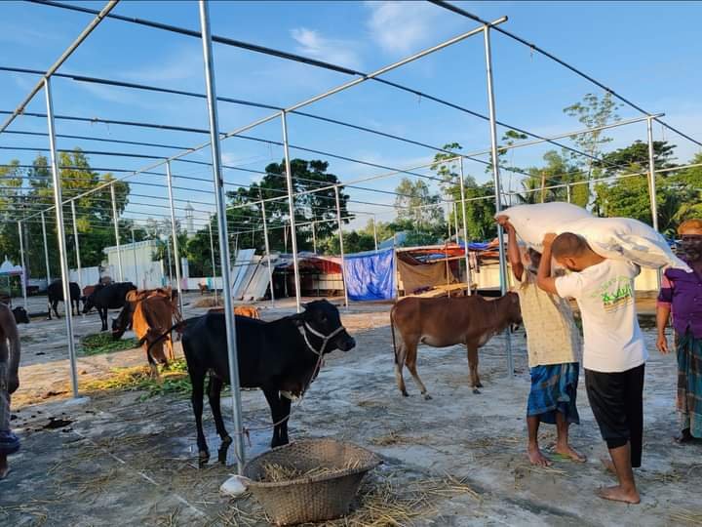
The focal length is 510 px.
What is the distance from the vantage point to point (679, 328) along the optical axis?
428 cm

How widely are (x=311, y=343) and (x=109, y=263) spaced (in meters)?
35.2

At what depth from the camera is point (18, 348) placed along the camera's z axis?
456cm

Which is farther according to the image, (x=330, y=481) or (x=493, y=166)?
(x=493, y=166)

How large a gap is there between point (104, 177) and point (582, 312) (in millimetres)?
50686

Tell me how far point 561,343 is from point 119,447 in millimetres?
4226

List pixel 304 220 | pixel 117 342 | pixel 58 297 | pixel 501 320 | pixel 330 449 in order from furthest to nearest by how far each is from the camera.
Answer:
1. pixel 304 220
2. pixel 58 297
3. pixel 117 342
4. pixel 501 320
5. pixel 330 449

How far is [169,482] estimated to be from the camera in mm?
4113

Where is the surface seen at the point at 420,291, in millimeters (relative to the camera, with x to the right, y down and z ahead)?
(2441, 973, 18016)

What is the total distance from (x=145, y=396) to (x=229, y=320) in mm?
4061

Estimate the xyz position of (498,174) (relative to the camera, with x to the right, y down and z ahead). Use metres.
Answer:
(1.98, -1.19, 6.89)

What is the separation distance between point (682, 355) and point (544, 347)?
129 cm

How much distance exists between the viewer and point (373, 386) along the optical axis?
682 cm

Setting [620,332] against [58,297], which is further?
[58,297]

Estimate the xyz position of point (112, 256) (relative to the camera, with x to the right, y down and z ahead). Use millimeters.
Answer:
(-16176, -496, 34906)

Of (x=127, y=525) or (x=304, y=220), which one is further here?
(x=304, y=220)

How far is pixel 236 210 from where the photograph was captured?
90.2 ft

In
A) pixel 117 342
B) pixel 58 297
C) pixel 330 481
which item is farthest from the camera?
pixel 58 297

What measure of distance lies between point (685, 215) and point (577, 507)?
22791mm

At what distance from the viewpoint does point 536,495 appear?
3.51m

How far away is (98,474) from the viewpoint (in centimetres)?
440

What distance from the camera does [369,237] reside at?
37156 mm

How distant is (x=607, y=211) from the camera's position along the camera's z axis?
22.8 metres
